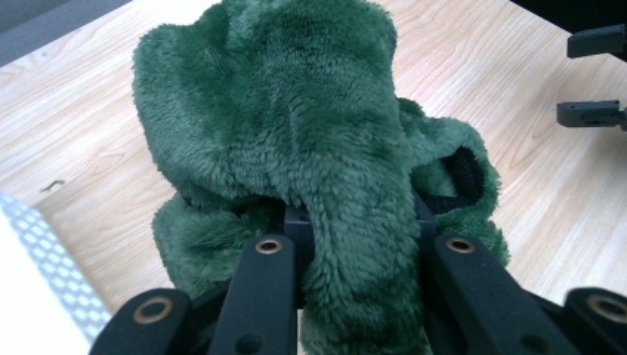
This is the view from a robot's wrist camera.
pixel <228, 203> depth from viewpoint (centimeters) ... 9.2
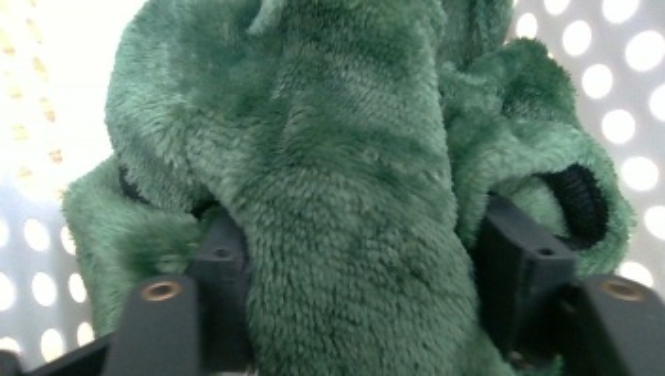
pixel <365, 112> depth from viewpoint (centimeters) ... 7.5
